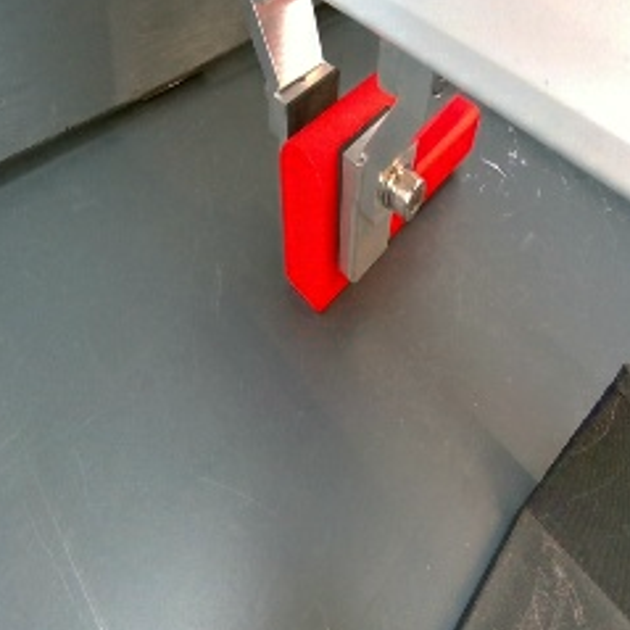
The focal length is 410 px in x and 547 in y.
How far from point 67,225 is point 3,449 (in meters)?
0.072

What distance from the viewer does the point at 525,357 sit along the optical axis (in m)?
0.152

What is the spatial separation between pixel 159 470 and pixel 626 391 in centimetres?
13.1

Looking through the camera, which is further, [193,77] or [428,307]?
[193,77]

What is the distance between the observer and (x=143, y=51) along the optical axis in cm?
19.5

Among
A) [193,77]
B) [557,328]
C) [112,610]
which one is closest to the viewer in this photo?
[112,610]

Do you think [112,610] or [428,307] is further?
[428,307]

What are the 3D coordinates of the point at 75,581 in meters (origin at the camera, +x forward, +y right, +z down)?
(0.110, -0.064, 0.054)

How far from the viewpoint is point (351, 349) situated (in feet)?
0.488

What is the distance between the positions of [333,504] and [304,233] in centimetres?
6.6

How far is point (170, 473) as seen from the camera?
12.5cm

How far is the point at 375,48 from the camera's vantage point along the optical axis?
0.246 metres

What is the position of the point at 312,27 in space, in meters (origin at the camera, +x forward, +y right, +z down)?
(0.128, -0.001, -0.068)

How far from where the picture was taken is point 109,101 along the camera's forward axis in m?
0.189

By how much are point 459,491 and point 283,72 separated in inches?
4.40

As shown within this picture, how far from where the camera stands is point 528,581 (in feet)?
0.365

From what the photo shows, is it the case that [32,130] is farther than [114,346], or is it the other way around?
[32,130]

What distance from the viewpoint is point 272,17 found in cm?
12.0

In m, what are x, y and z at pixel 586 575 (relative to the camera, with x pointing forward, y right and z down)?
(0.113, 0.074, 0.054)

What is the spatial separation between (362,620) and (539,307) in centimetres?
11.3

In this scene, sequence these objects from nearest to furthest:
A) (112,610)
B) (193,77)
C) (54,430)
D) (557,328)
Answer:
(112,610), (54,430), (557,328), (193,77)

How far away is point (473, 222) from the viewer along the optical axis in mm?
183

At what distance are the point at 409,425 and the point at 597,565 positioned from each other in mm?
57
